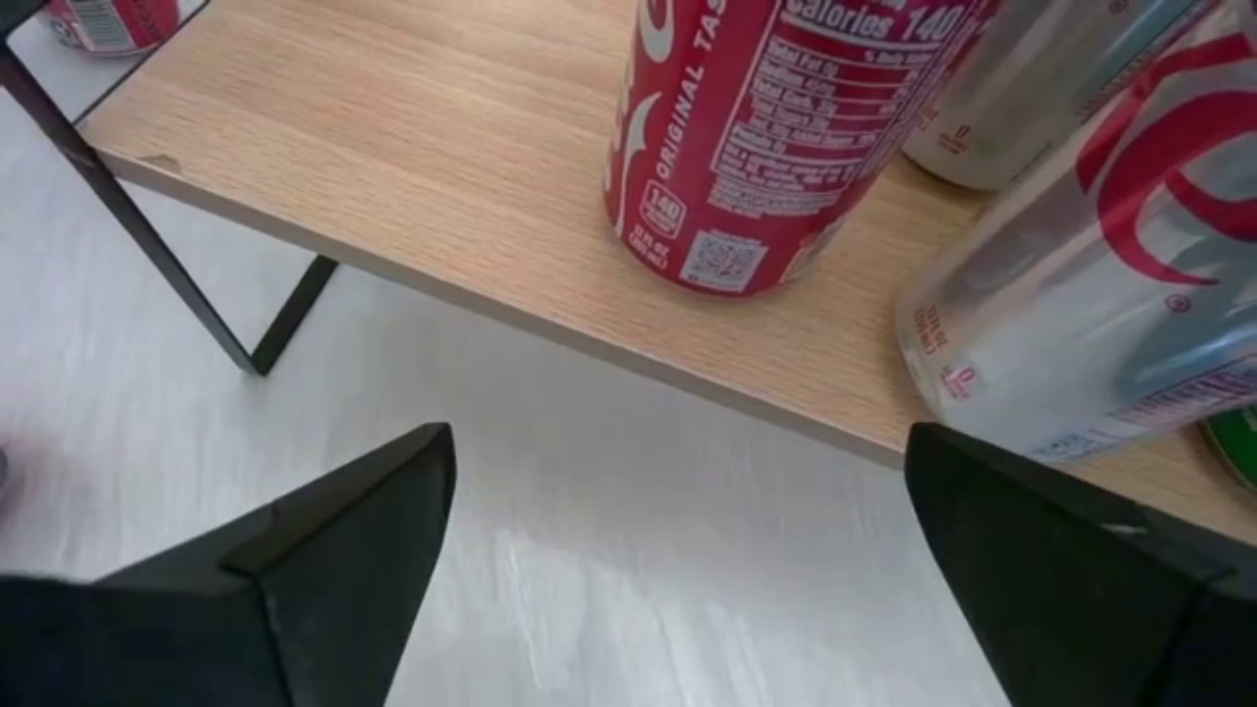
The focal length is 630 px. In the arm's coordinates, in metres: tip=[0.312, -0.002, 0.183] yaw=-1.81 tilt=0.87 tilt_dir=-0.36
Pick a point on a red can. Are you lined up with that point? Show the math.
Red can: at (786, 138)
Spot straight below the gripper: (586, 606)
Error right in the picture ≈ 0.018 m
Error up in the picture ≈ 0.060 m
Picture right, in the arm's axes = (cos(yaw), sin(yaw)) = (cos(-1.81), sin(-1.81)) = (-0.237, -0.972)
Picture up, in the arm's axes = (-sin(yaw), cos(yaw)) = (0.972, -0.237)
Move = error right × picture right + error up × picture up = 0.018 × (-0.237, -0.972) + 0.060 × (0.972, -0.237) = (0.054, -0.032) m
Target = tip + move = (0.312, -0.002) + (0.054, -0.032) = (0.366, -0.034) m
Distance to move = √(0.054² + (-0.032)²) = 0.063 m
Lined up (within 0.02 m)? 0.063 ≥ 0.02, so no
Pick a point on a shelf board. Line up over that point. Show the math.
Shelf board: at (435, 179)
Spot straight below the gripper: (586, 606)
Error right in the picture ≈ -0.061 m
Error up in the picture ≈ 0.092 m
Picture right, in the arm's axes = (cos(yaw), sin(yaw)) = (cos(-1.81), sin(-1.81)) = (-0.237, -0.972)
Picture up, in the arm's axes = (-sin(yaw), cos(yaw)) = (0.972, -0.237)
Move = error right × picture right + error up × picture up = -0.061 × (-0.237, -0.972) + 0.092 × (0.972, -0.237) = (0.104, 0.037) m
Target = tip + move = (0.312, -0.002) + (0.104, 0.037) = (0.416, 0.035) m
Distance to move = √(0.104² + 0.037²) = 0.110 m
Lined up already (within 0.02 m)? 0.110 ≥ 0.02, so no
